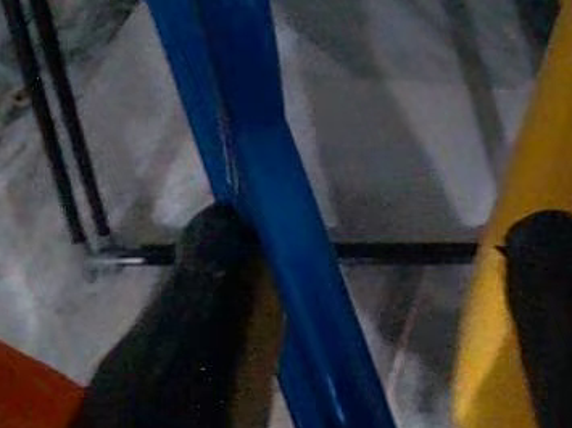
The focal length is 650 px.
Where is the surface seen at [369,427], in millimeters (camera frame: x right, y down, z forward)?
(12, 31, 93)

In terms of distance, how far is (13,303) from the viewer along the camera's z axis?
843mm

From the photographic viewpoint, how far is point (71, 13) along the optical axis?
107.1 centimetres

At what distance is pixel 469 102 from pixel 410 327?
1.080 ft

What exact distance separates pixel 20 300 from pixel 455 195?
56.5 centimetres

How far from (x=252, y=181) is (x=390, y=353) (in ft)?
2.374

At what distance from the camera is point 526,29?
93.9 cm

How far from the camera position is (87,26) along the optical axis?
3.463 feet

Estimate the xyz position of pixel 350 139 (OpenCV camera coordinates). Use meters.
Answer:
(0.091, -0.104, 0.899)

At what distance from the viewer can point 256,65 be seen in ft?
0.263

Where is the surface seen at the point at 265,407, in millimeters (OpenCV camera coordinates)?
(-3, 27, 91)

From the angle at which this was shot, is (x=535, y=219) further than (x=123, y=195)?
No

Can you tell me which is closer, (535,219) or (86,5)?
(535,219)

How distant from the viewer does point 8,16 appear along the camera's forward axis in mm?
638

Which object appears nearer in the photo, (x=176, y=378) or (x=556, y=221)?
(x=176, y=378)

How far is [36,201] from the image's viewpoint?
909mm

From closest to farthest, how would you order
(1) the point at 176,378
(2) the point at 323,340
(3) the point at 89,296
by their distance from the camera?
(1) the point at 176,378
(2) the point at 323,340
(3) the point at 89,296

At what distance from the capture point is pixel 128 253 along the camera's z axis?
2.668 feet

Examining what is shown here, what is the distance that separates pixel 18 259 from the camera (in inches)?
34.26

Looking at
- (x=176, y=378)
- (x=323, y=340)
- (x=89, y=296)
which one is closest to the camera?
(x=176, y=378)

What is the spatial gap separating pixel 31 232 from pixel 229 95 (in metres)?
0.871
